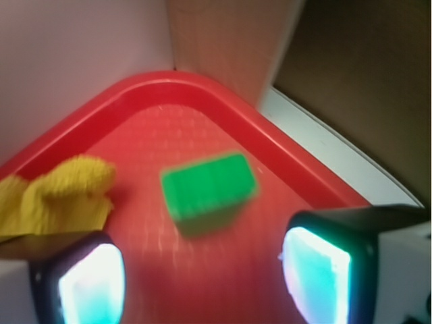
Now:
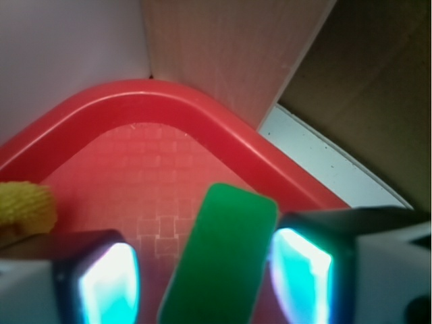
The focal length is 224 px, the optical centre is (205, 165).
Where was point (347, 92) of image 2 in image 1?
[332, 78]
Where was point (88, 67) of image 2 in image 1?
[127, 61]
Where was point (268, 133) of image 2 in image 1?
[270, 115]
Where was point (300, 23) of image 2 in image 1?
[276, 27]
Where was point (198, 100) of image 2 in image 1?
[210, 86]
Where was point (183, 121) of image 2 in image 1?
[199, 103]
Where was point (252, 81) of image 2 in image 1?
[248, 70]
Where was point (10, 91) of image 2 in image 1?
[72, 77]
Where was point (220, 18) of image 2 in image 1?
[224, 24]
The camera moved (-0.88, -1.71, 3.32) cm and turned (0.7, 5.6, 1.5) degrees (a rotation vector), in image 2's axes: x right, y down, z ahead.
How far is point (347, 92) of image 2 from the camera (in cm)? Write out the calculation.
Match in image 1: (332, 78)
Lens distortion: too large to triangulate
Depth by eye ≈ 11.3 cm
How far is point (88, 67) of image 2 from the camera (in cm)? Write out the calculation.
Match in image 1: (127, 61)
Lens distortion: too large to triangulate
Depth by eye ≈ 11.4 cm
